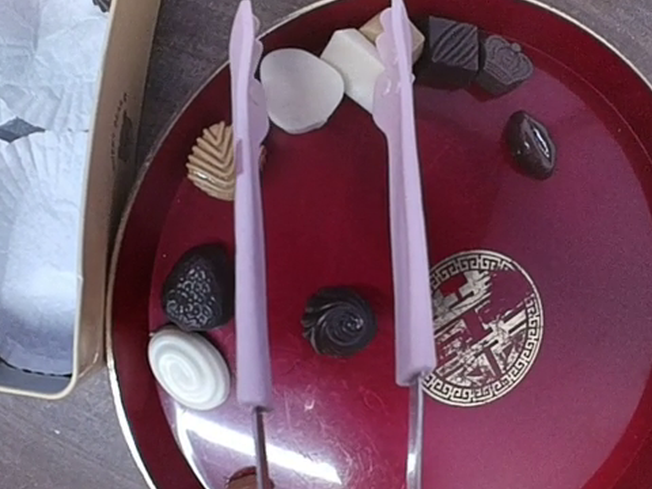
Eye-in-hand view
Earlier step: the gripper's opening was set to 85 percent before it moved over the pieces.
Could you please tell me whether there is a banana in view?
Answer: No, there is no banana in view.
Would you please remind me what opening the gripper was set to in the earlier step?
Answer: The gripper's opening was set to 85 percent.
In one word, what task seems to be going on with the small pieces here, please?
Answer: Sorting
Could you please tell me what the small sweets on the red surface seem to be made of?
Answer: Dark, white and tan chocolate
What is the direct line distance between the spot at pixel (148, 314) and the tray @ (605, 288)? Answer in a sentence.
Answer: As the crow flies, the spot at pixel (148, 314) to the tray @ (605, 288) is 21.6cm.
